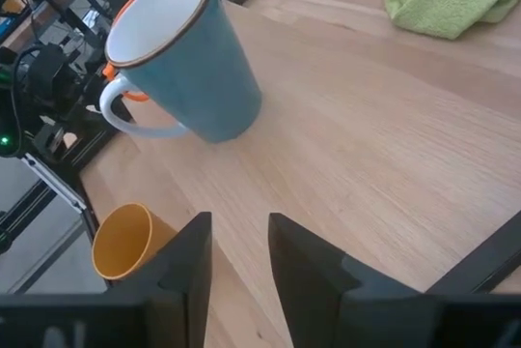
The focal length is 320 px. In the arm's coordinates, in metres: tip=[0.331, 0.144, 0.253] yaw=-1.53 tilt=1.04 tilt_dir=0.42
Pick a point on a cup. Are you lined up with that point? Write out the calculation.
Cup: pixel (174, 51)
Where the gripper would land if lowered vertically: (340, 291)
Offset right in the picture ≈ -0.050 m
Offset up in the picture ≈ 0.134 m
Picture right, in the arm's axes = (cos(yaw), sin(yaw)) = (cos(-1.53), sin(-1.53)) = (0.041, -0.999)
Picture up, in the arm's axes = (-sin(yaw), cos(yaw)) = (0.999, 0.041)
Move = offset right · picture right + offset up · picture up = -0.050 · (0.041, -0.999) + 0.134 · (0.999, 0.041) = (0.132, 0.055) m
New position = tip + move = (0.331, 0.144) + (0.132, 0.055) = (0.463, 0.199) m
Distance to move = √(0.132² + 0.055²) = 0.143 m
Lined up (within 0.02 m)? 0.143 ≥ 0.02, so no
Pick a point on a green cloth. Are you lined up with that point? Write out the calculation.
Green cloth: pixel (440, 18)
Where the gripper would land if lowered vertically: (340, 291)
Offset right in the picture ≈ 0.159 m
Offset up in the picture ≈ 0.329 m
Picture right, in the arm's axes = (cos(yaw), sin(yaw)) = (cos(-1.53), sin(-1.53)) = (0.041, -0.999)
Picture up, in the arm's axes = (-sin(yaw), cos(yaw)) = (0.999, 0.041)
Move = offset right · picture right + offset up · picture up = 0.159 · (0.041, -0.999) + 0.329 · (0.999, 0.041) = (0.335, -0.145) m
New position = tip + move = (0.331, 0.144) + (0.335, -0.145) = (0.666, -0.001) m
Distance to move = √(0.335² + (-0.145)²) = 0.365 m
Lined up (within 0.02 m)? 0.365 ≥ 0.02, so no
